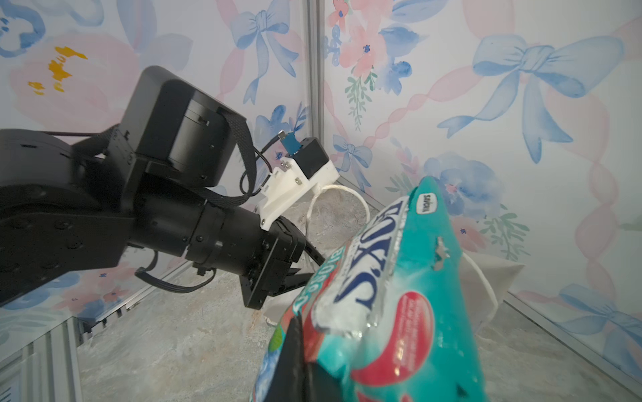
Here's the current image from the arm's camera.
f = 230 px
[request] Tell me how far into the scene the point at (x=262, y=210) sits, measured from the camera.
1. 0.218 metres 2. 0.104 metres
[reply] 1.
[request] Depth-wise, which is further back, the point at (x=564, y=300) or the point at (x=86, y=243)?
1. the point at (x=564, y=300) 2. the point at (x=86, y=243)
[reply] 1.
[request] Which one is less deep in the scene, the point at (x=202, y=198) or the point at (x=451, y=95)?
1. the point at (x=451, y=95) 2. the point at (x=202, y=198)
[reply] 2.
[request] Could you estimate how far the point at (x=555, y=86) is from the camera?
1. 0.298 metres 2. 0.202 metres 3. 0.650 metres 4. 0.441 metres
[reply] 1.
[request] Give me the depth of the point at (x=548, y=101).
1. 0.717 metres 2. 1.093 metres 3. 0.309 metres 4. 0.471 metres
[reply] 3.
